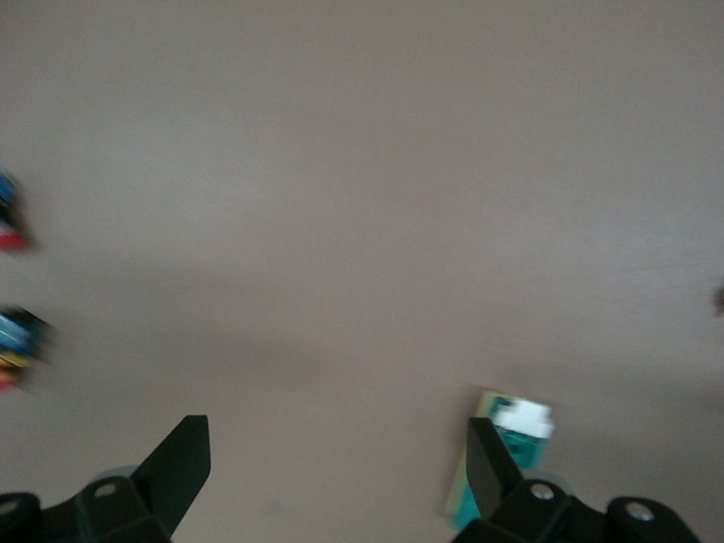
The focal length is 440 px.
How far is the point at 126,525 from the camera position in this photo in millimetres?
87

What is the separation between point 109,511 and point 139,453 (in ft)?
1.295

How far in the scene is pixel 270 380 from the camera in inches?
16.55

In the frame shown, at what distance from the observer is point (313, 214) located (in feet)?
1.348

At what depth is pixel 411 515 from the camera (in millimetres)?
414

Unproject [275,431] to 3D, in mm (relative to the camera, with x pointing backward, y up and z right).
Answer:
(-422, -150, -87)

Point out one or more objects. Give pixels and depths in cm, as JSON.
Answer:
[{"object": "load switch", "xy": [524, 421], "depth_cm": 35.8}]

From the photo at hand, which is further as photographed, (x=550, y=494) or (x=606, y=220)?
(x=606, y=220)

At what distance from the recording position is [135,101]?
1.381 feet

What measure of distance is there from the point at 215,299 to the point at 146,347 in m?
0.086

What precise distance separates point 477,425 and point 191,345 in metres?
0.353

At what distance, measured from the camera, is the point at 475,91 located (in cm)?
39.5

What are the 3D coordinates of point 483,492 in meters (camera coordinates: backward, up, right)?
(-0.128, -0.063, 0.035)

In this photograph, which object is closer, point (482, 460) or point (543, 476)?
point (482, 460)

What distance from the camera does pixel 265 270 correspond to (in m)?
0.417

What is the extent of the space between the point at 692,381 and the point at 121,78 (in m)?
0.603

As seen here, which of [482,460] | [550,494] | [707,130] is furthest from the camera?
[707,130]

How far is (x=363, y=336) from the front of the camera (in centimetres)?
41.1
